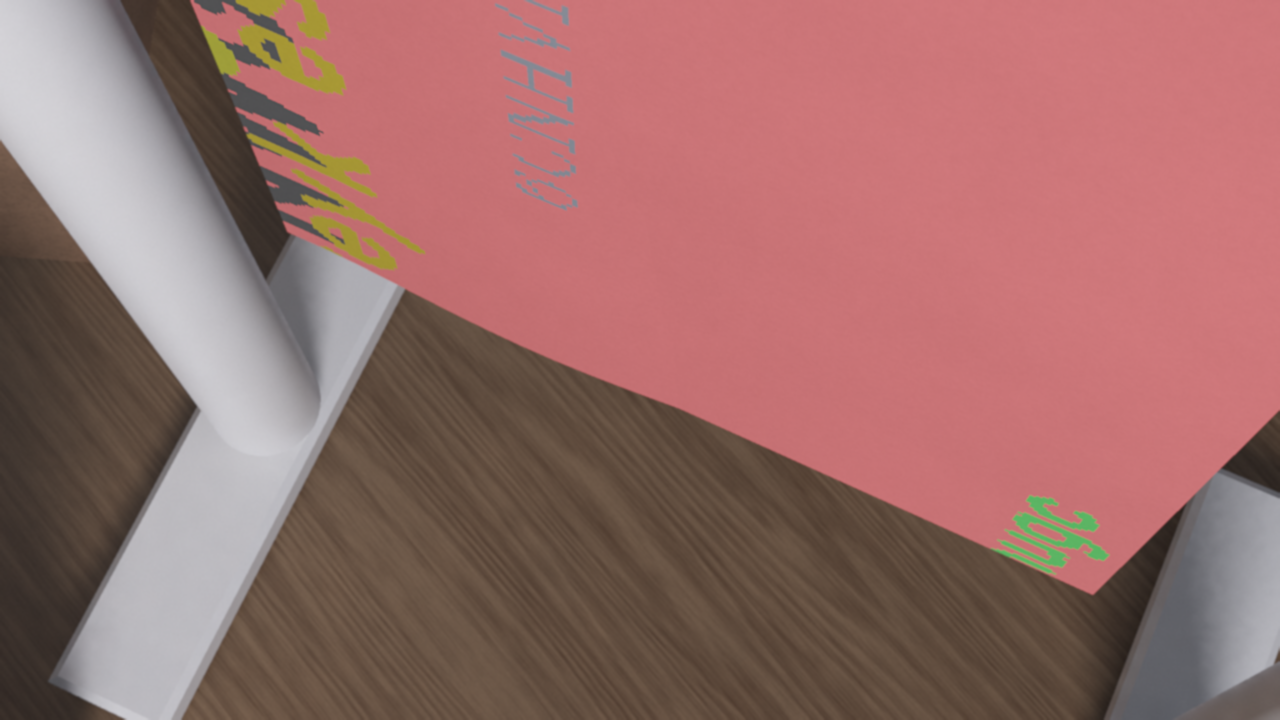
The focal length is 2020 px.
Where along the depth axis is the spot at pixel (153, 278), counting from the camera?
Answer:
Maybe 36.5 centimetres.
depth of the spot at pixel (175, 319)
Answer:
38.6 centimetres, roughly.
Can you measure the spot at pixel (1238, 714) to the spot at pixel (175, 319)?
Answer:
approx 20.7 centimetres
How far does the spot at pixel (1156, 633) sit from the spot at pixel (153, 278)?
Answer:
Around 24.4 centimetres.
